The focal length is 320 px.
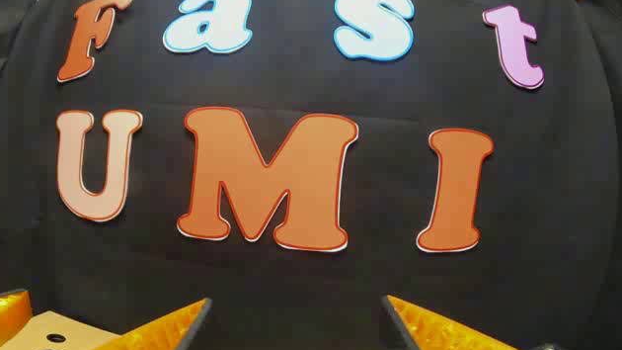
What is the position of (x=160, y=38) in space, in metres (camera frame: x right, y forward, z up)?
(-0.348, 0.611, 0.362)

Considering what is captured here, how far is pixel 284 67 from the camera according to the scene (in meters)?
0.613

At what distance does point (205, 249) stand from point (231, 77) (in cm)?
40.5

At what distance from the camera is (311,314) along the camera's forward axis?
24.36 inches

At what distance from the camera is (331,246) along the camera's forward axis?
0.613 meters

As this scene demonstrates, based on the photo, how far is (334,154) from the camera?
24.08 inches

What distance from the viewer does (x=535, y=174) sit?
642mm

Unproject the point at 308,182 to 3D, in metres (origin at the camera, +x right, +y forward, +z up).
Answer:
(-0.004, 0.609, -0.016)

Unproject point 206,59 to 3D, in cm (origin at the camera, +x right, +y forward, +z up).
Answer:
(-22.2, 61.0, 28.0)

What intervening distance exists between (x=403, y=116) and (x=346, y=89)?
0.133 meters

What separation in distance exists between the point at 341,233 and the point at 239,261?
214 mm

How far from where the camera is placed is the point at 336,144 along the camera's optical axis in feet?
2.007

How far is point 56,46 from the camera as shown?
22.95 inches

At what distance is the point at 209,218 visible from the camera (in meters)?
0.599

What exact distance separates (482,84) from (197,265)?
779 millimetres

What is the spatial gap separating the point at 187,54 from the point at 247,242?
47.6 cm

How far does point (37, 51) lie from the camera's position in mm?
548

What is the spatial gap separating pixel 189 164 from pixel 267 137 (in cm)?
17.1
